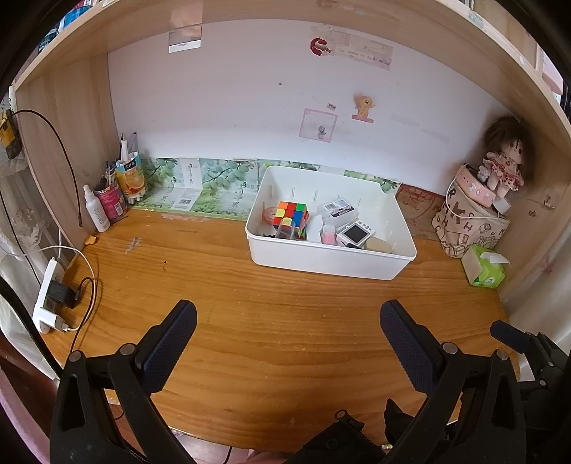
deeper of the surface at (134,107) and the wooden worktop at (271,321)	surface at (134,107)
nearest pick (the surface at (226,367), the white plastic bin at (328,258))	surface at (226,367)
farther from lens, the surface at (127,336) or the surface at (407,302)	surface at (407,302)
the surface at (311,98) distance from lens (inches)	15.3
